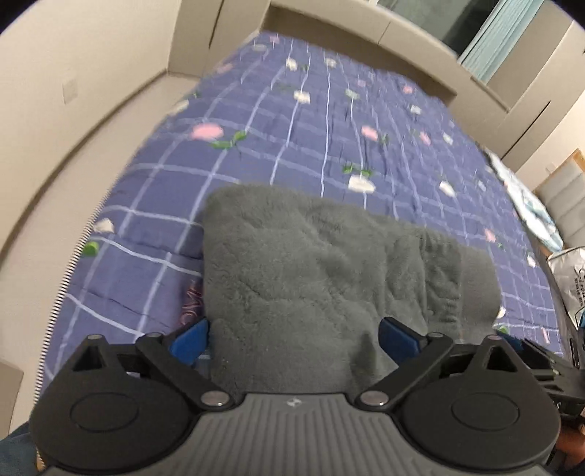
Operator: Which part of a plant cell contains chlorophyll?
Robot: The chloroplasts
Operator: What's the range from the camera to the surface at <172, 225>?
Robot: roughly 24.2cm
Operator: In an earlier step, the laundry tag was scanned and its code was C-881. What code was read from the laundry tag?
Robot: The laundry tag's code was C-881.
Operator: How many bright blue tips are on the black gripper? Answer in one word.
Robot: Two
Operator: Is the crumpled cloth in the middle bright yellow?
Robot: No, the crumpled cloth in the middle is dark grey.
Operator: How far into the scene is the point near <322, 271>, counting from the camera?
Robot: roughly 15.8cm
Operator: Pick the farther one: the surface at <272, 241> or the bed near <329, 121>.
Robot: the bed near <329, 121>
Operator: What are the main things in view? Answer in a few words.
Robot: Crumpled grey cloth, floral cover, black gripper
